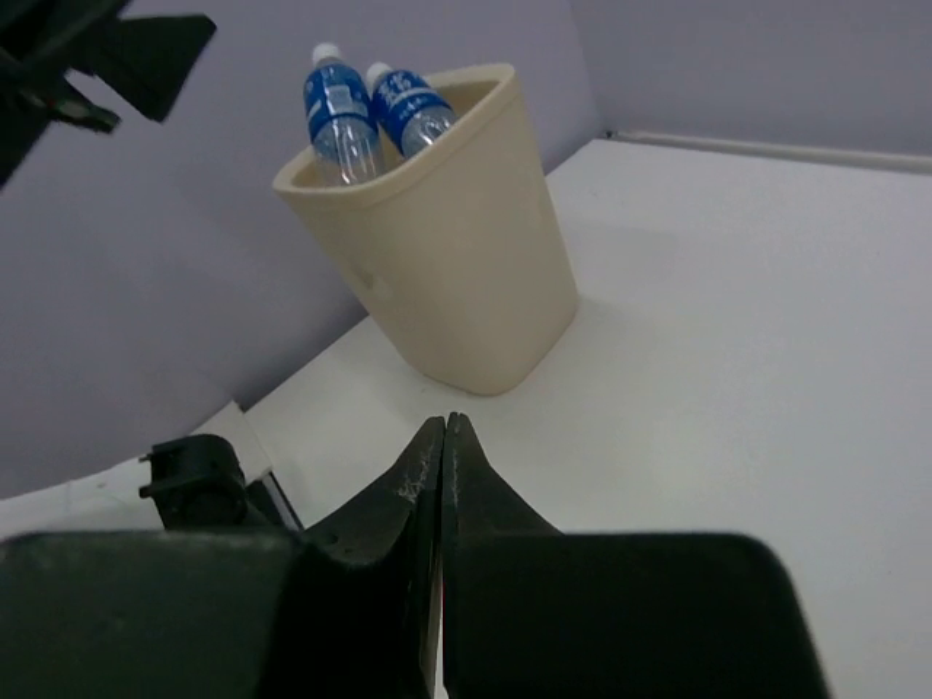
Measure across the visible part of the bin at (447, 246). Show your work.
Real span ≈ 21.3 cm
Opposite edges: (359, 298), (545, 187)
Apparent span = √((545 - 359)² + (298 - 187)²) = 217 px
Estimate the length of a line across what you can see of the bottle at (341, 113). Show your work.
Real span ≈ 5.6 cm
Opposite edges: (308, 119), (370, 108)
Apparent span = √((370 - 308)² + (119 - 108)²) = 63 px
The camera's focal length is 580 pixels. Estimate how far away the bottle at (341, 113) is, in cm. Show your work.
Distance = focal length × real span / apparent span = 580 × 5.6 / 63 = 51.6 cm
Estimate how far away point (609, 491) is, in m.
0.469
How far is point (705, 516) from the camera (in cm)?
42.3
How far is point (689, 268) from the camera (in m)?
0.625
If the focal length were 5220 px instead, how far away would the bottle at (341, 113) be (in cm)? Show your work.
Distance = focal length × real span / apparent span = 5220 × 5.6 / 63 = 464.0 cm
